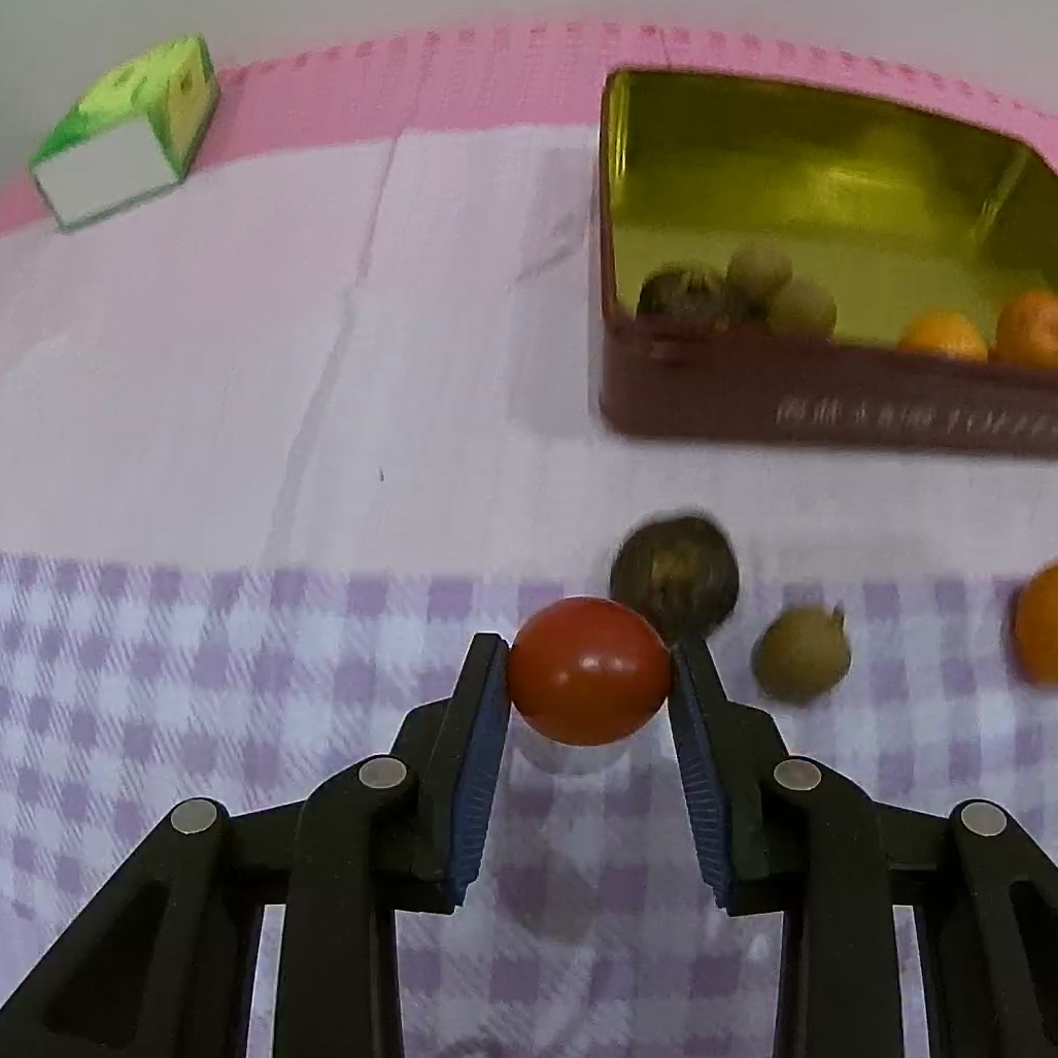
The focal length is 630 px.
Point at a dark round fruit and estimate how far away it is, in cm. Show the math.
Pixel: (676, 580)
Edges: (630, 533), (731, 613)
Apparent span = √((731 − 630)² + (613 − 533)²) = 129 px
Physical span ≈ 3.5 cm
Distance from the camera = focal length × physical span / apparent span = 630 × 3.5 / 129 = 17.1 cm
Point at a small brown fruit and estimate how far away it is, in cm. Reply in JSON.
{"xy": [801, 654], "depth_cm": 15.4}
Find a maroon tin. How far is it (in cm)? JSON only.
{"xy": [872, 410], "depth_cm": 18.2}
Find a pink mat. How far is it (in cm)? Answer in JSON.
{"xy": [480, 80], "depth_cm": 32.2}
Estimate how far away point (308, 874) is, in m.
0.057
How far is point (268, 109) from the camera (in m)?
0.325
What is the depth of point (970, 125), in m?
0.241
